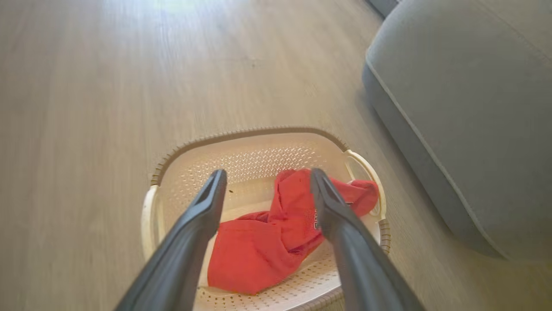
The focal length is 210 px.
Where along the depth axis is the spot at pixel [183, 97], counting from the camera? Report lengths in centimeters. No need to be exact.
52 cm.

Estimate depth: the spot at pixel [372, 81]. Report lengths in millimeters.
558 mm.

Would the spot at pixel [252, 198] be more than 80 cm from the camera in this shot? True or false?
False.

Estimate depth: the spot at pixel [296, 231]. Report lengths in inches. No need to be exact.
14 in.

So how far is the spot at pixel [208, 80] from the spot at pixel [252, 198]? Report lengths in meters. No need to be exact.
0.34 m.

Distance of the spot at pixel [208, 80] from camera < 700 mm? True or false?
True.

